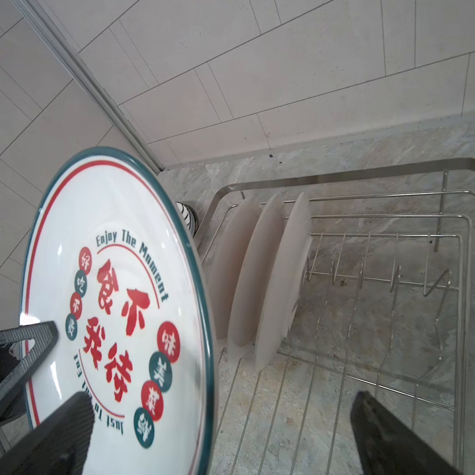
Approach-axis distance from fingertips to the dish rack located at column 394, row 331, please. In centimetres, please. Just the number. 17.0
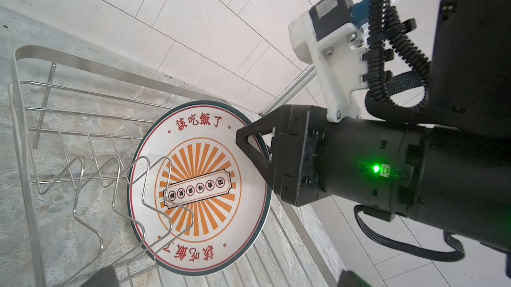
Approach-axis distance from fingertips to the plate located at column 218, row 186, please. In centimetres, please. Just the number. 16.2
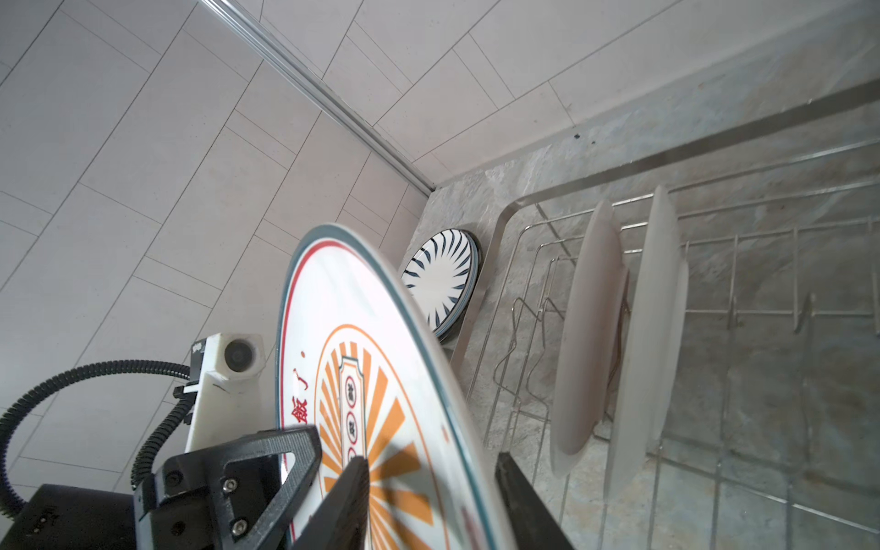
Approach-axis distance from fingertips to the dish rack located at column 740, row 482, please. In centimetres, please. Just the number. 7.0
